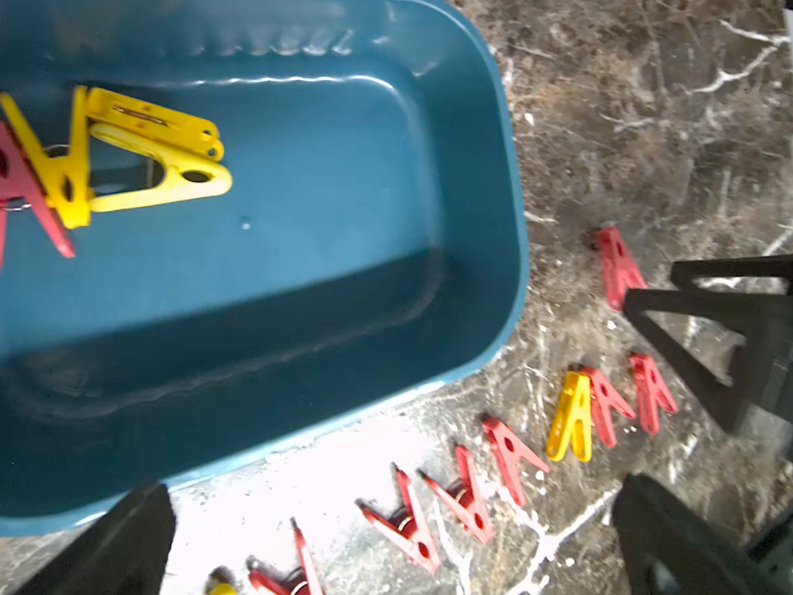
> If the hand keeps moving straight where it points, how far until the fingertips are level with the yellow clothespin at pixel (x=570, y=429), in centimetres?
About 15.8 cm.
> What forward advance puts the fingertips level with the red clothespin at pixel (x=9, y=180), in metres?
About 0.110 m.
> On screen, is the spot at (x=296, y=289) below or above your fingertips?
Above.
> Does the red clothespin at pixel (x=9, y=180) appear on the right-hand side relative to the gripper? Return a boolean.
False
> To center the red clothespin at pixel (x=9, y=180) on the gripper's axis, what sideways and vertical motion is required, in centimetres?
Left: 15.1 cm / up: 2.5 cm.
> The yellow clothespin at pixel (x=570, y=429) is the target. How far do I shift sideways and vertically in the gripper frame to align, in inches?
Right: 4.8 in / down: 6.2 in.
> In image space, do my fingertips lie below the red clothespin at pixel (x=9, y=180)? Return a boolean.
True.
